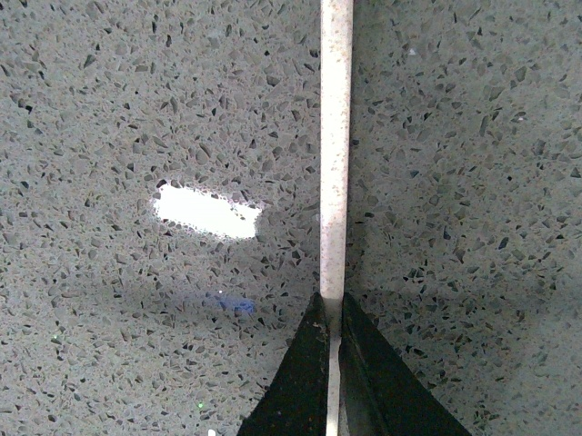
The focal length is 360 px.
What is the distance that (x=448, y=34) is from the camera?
3.45 inches

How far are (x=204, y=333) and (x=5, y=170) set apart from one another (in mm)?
75

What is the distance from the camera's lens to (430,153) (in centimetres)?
9.5

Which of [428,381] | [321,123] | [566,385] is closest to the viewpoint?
[428,381]

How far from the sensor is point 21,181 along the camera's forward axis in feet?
0.341

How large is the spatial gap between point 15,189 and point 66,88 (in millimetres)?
34

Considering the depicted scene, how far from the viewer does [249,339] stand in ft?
0.366

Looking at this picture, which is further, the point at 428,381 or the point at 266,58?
the point at 266,58

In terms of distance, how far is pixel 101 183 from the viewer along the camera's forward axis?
0.336ft

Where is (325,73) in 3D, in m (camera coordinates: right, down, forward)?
(0.008, -0.035, 0.084)

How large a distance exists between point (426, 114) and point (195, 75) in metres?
0.061

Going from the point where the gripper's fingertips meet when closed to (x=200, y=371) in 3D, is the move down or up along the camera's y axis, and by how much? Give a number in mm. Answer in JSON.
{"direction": "down", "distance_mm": 25}

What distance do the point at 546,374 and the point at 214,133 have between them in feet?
0.396

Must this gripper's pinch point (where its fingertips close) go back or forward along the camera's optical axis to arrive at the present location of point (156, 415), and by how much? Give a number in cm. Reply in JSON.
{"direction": "forward", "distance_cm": 2.1}

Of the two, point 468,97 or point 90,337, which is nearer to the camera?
point 468,97

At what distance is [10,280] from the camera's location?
0.112 metres

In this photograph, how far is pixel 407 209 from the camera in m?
0.099

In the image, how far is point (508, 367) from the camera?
0.109m

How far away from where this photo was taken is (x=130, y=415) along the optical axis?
0.400 feet

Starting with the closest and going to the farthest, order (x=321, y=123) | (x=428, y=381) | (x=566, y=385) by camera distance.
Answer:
(x=428, y=381)
(x=321, y=123)
(x=566, y=385)

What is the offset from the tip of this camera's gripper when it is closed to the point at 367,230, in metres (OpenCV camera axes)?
(0.013, -0.020, 0.000)

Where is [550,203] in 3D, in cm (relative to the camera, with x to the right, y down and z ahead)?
(6.9, -0.5, 9.6)

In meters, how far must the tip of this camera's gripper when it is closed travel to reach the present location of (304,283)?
0.008

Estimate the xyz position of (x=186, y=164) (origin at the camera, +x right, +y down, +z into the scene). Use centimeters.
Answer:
(-2.9, -1.6, 10.0)

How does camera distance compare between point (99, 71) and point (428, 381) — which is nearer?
point (428, 381)

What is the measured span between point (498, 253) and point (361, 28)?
2.78 inches

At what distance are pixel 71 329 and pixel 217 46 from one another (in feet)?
0.319
